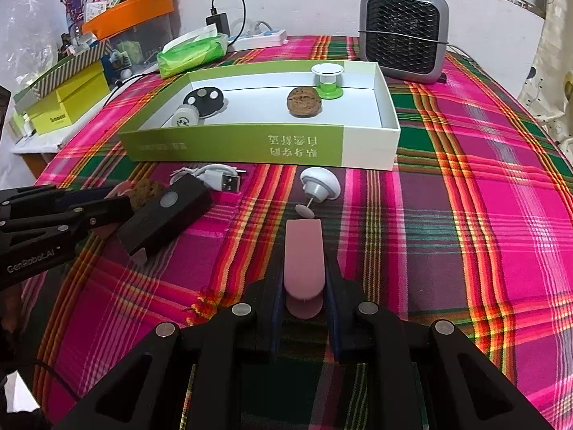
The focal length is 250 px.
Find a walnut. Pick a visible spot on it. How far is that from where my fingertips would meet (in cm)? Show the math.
Where the fingertips would meet: pixel (303, 267), depth: about 12.9 cm
Walnut: pixel (304, 102), depth: about 21.2 cm
Forward = object depth - fingertip depth = 21.2 - 12.9 = 8.3 cm
Right of the fingertips: about 0.2 cm
Down from the fingertips: about -12.1 cm
Total distance = sqrt(forward^2 + right^2 + down^2) = sqrt(8.3^2 + 0.2^2 + (-12.1)^2) = 14.7 cm
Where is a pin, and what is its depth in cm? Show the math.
Position in the image: (320, 183)
Edges: (303, 191), (338, 197)
Size in pixels = sqrt((338 - 303)^2 + (197 - 191)^2) = 36 px
True size: about 2.1 cm
Depth = focal length * true size / size in pixels = 250 * 2.1 / 36 = 14.6 cm
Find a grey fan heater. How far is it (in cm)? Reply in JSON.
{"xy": [405, 34], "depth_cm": 23.9}
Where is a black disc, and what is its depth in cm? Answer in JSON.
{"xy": [205, 100], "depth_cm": 24.2}
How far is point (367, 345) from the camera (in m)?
0.065
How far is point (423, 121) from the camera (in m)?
0.219
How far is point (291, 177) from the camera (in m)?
0.177
